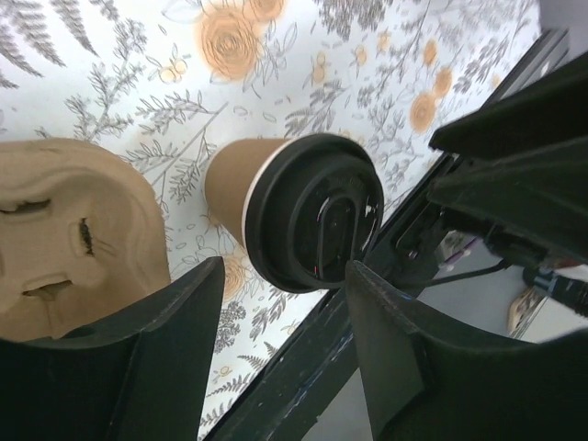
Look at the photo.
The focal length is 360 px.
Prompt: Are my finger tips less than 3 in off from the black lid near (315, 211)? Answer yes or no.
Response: Yes

